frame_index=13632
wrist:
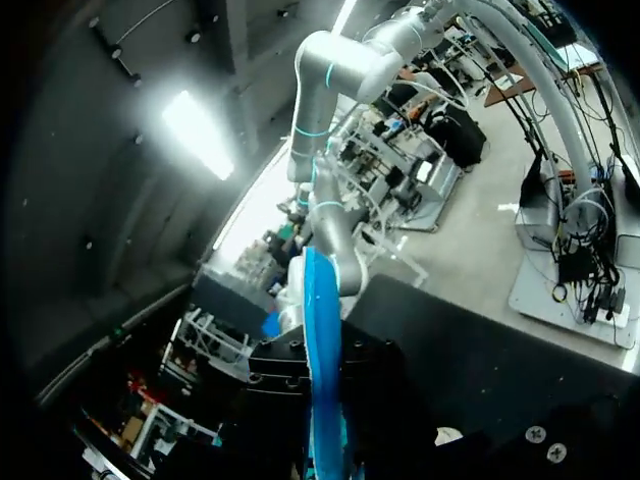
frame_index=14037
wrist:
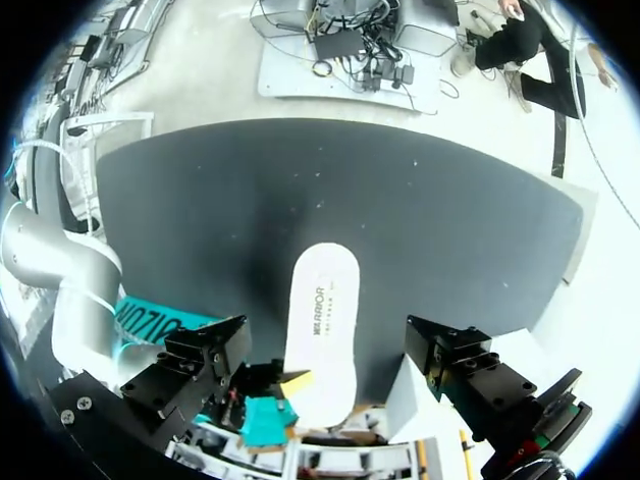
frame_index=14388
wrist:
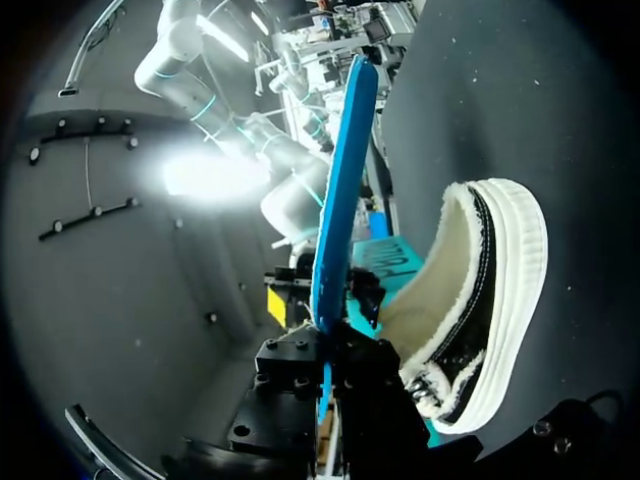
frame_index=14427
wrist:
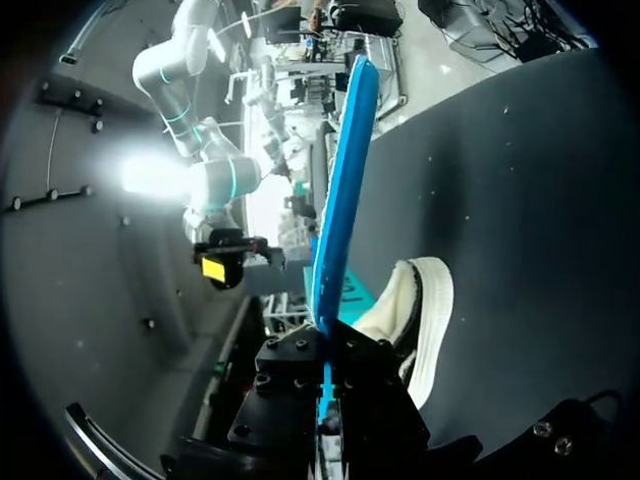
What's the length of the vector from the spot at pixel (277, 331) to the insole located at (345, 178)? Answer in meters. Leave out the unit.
4.283

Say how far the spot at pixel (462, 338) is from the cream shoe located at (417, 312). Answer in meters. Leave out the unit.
0.062

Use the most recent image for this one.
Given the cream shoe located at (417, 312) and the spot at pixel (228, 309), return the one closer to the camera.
cream shoe located at (417, 312)

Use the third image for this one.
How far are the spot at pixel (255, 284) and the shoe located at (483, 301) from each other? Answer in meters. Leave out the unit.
4.112

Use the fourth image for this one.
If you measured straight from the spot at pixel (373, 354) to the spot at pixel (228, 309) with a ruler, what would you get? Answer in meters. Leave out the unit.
4.627

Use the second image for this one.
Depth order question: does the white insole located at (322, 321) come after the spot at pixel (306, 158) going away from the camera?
no

